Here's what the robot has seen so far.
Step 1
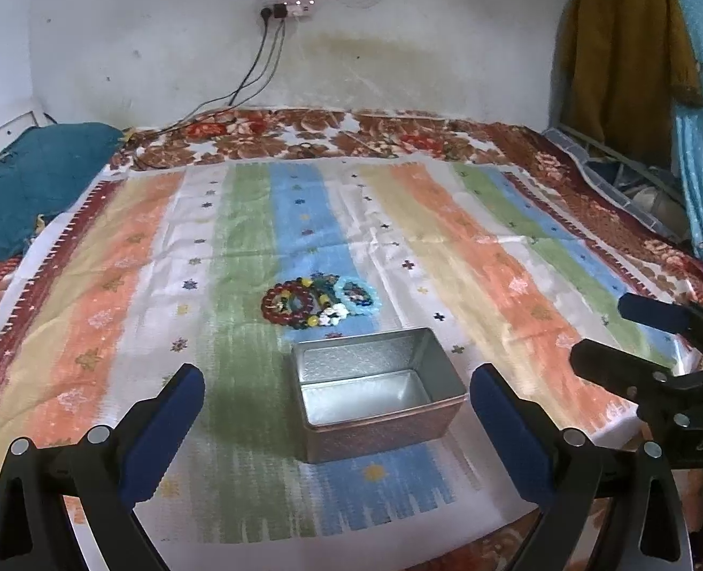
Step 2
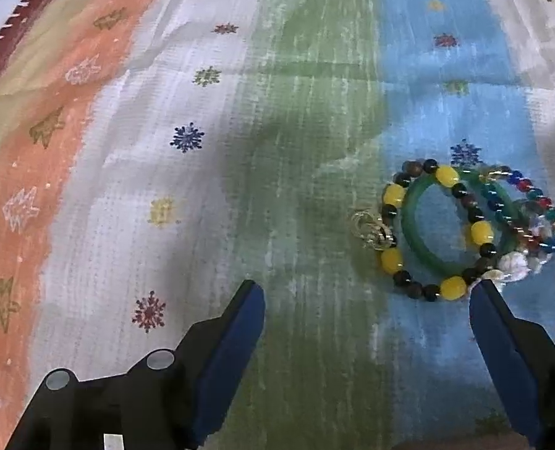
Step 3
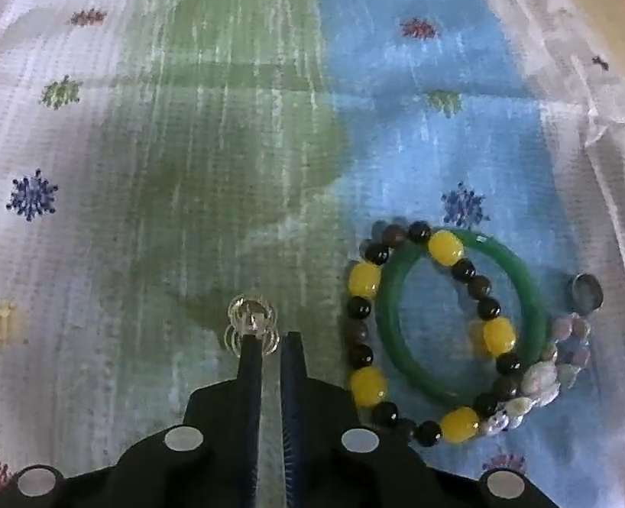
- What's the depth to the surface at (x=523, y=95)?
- 0.237 m
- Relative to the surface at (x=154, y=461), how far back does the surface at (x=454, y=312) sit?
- 0.116 m
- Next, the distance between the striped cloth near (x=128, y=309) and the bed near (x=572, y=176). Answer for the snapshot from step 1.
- 1.398 m
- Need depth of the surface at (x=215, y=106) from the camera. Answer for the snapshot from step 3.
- 0.204 m
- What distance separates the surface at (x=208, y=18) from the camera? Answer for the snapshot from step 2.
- 0.299 m
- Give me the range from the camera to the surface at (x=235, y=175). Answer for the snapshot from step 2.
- 0.235 m
